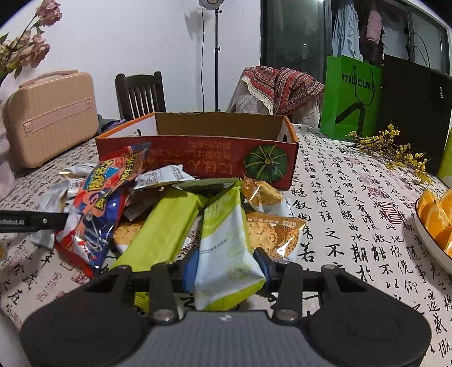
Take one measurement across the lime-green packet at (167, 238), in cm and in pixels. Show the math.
True size: about 4.0 cm
Edges: (144, 222), (181, 247)
Size in the image = sqrt((181 - 144)^2 + (247 - 222)^2) = 45 px
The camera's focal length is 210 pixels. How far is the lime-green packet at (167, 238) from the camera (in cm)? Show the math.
Depth = focal length * true size / size in the image = 210 * 4.0 / 45 = 18.7 cm
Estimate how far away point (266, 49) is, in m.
1.567
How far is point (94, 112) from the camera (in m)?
0.539
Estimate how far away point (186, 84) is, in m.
1.601
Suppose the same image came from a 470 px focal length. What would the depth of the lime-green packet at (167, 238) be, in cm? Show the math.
Depth = focal length * true size / size in the image = 470 * 4.0 / 45 = 41.8 cm
